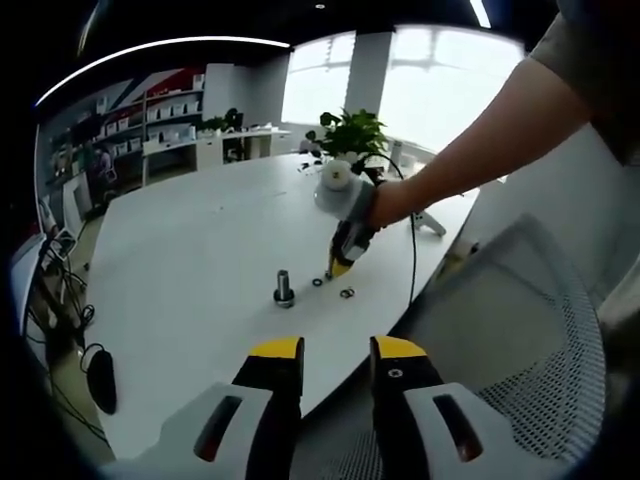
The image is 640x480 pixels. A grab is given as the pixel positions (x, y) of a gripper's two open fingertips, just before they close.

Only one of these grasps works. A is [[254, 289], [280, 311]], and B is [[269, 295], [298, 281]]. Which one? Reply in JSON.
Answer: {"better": "B", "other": "misses"}

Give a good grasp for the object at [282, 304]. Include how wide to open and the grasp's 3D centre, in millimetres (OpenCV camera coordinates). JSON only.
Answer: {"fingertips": [[264, 290], [302, 284]], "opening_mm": 62, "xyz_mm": [-83, 71, 328]}

